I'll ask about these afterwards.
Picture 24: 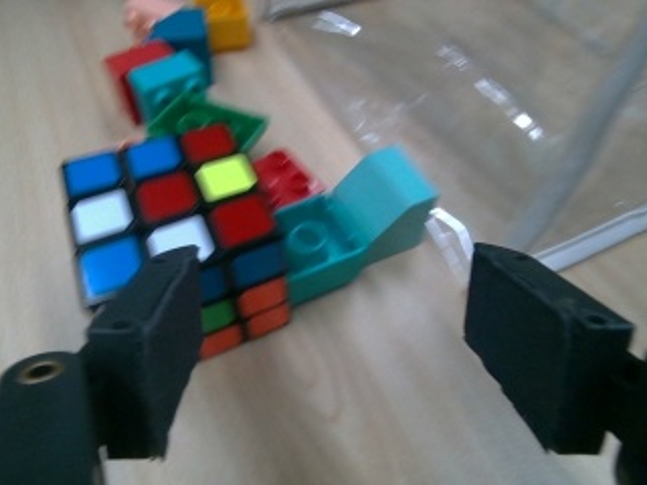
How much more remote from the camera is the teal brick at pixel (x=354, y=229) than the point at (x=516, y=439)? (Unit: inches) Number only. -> 1.2
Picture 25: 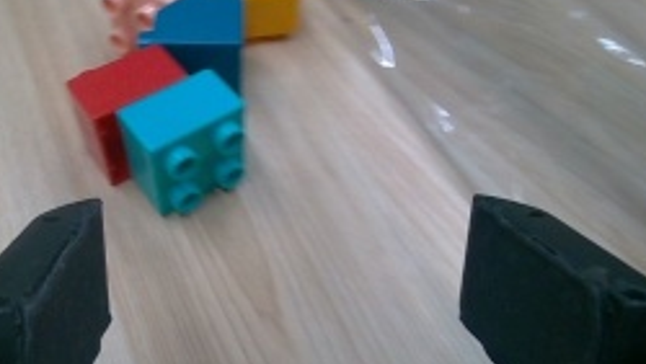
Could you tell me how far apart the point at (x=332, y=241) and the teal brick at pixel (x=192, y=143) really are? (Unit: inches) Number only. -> 2.0
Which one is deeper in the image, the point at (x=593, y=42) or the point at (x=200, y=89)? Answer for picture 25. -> point at (x=593, y=42)
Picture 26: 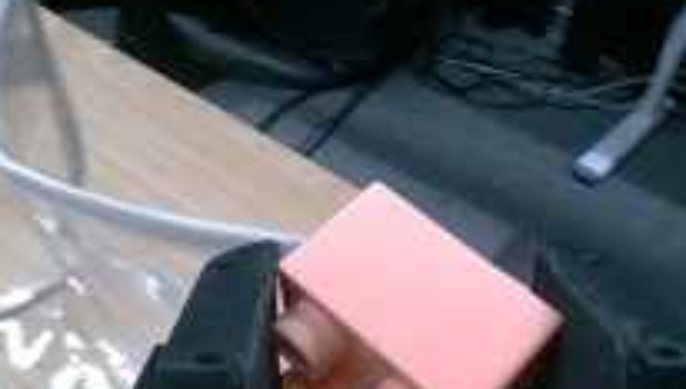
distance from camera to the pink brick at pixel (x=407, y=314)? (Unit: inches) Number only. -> 3.3
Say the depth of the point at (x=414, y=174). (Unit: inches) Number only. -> 63.0
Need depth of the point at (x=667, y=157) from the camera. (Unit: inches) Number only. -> 69.4
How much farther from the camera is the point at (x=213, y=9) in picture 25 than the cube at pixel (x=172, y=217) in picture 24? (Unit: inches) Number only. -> 2.1
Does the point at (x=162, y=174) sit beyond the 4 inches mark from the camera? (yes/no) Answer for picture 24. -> Yes
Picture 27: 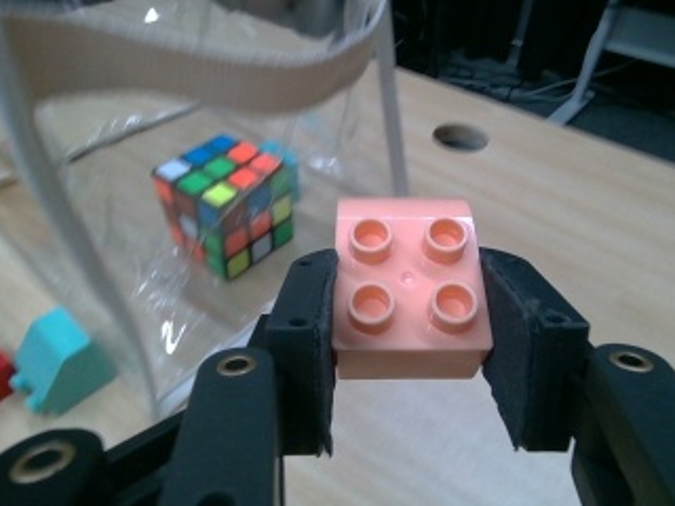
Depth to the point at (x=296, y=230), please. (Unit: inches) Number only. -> 12.4
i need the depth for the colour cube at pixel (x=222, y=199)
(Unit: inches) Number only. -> 9.8
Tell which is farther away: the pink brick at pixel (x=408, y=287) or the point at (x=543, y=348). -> pink brick at pixel (x=408, y=287)
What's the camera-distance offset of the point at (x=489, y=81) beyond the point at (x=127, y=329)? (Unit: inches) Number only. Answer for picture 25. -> 3.0
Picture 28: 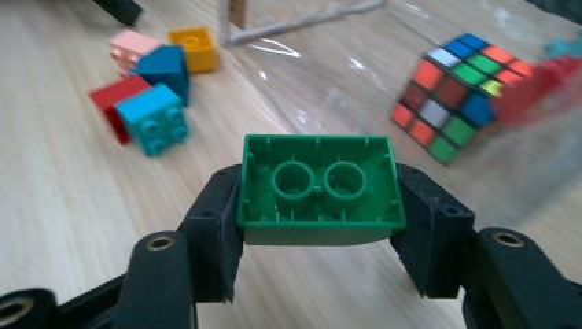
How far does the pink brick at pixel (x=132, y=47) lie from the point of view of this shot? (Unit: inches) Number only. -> 8.1
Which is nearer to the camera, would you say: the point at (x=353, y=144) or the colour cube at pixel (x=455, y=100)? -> point at (x=353, y=144)
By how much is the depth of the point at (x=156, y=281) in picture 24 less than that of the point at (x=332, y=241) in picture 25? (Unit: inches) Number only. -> 3.7
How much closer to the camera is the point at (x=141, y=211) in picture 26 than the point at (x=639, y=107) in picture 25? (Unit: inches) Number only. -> 1.5
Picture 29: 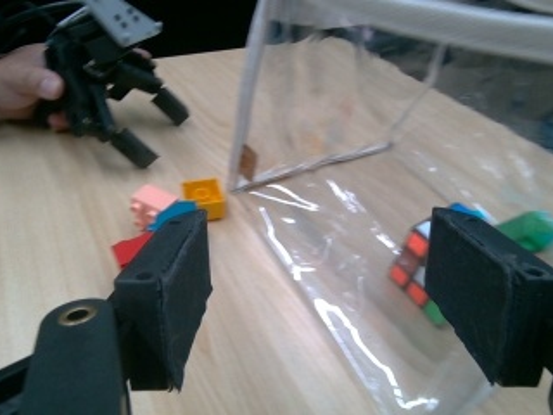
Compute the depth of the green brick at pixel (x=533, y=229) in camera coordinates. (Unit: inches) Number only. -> 8.5
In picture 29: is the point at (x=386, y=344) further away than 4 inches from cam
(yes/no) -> Yes
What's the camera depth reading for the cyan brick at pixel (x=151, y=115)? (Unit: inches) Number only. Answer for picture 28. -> 6.7
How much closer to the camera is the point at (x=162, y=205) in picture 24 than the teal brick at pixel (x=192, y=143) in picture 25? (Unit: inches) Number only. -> 0.9
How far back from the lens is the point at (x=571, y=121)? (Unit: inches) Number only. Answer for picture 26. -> 72.6
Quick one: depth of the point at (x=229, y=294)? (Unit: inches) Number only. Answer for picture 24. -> 5.3
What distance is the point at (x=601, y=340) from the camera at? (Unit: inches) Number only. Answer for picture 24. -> 2.6
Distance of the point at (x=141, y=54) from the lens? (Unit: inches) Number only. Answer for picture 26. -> 67.7
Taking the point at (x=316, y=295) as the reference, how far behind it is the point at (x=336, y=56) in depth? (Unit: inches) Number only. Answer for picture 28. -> 5.0
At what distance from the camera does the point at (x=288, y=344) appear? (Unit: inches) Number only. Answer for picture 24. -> 6.4
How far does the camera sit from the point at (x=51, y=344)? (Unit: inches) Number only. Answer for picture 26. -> 15.4
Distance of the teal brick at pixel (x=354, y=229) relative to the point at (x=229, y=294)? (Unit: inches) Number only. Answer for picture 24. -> 2.6
